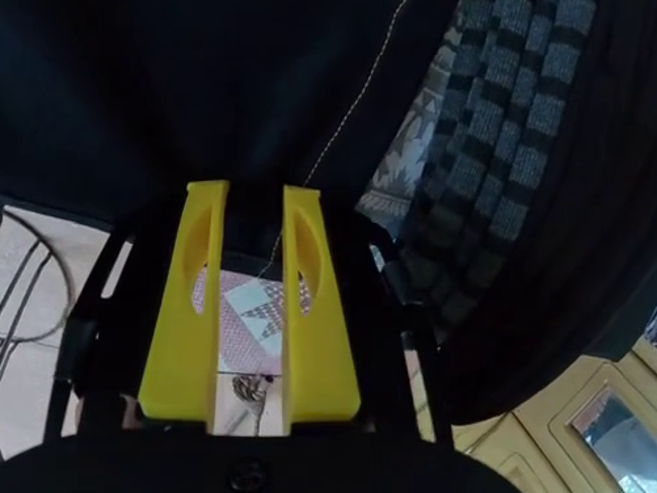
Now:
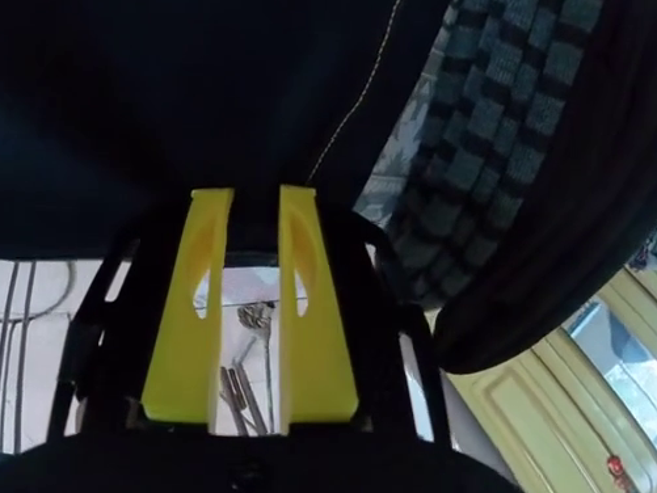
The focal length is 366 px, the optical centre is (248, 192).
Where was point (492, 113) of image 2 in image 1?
[491, 116]
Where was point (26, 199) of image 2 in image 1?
[32, 135]
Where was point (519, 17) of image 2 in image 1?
[514, 23]
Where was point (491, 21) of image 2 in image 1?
[490, 36]
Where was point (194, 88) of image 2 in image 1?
[203, 58]
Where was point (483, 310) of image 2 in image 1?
[488, 344]
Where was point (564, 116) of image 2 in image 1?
[565, 116]
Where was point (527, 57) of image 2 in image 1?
[525, 60]
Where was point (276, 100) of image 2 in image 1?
[278, 84]
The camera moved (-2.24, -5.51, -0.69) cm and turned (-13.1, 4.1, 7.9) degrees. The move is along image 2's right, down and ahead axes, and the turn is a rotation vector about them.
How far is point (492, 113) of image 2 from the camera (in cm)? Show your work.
Same point in image 1: (491, 116)
Lens distortion: too large to triangulate
Depth by eye: about 17.5 cm
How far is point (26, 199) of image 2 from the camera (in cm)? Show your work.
Same point in image 1: (32, 135)
Lens distortion: too large to triangulate
Depth by eye: about 16.5 cm
